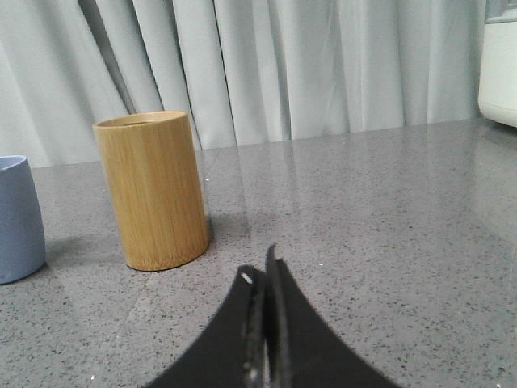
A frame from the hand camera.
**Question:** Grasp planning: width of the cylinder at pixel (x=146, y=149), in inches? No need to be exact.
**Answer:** about 3 inches

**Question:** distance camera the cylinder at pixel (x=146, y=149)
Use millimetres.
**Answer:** about 320 millimetres

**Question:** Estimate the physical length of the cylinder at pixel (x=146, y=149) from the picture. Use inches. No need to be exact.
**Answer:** about 6 inches

